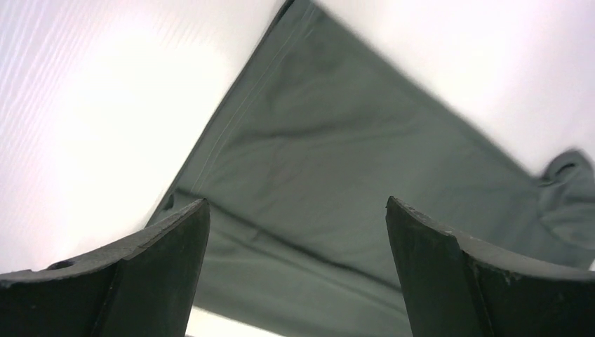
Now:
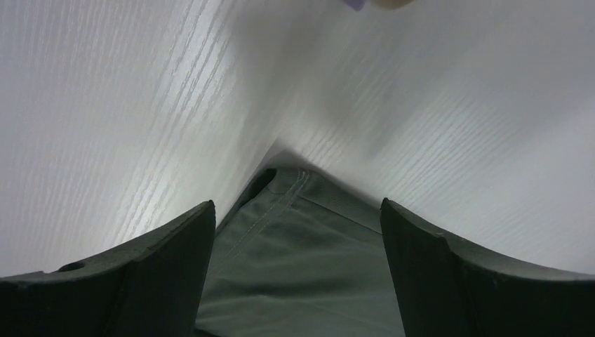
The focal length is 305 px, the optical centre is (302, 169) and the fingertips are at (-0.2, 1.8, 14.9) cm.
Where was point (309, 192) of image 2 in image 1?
[316, 23]
